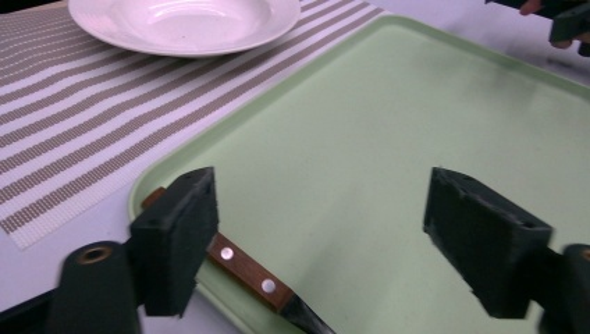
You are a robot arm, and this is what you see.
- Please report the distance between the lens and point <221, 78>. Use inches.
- ~11 in.
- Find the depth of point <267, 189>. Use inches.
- ~8 in.
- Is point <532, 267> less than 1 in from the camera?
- Nope.
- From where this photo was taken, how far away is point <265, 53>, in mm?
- ~309 mm.
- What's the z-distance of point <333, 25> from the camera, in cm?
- ~36 cm.
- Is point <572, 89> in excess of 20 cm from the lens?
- Yep.
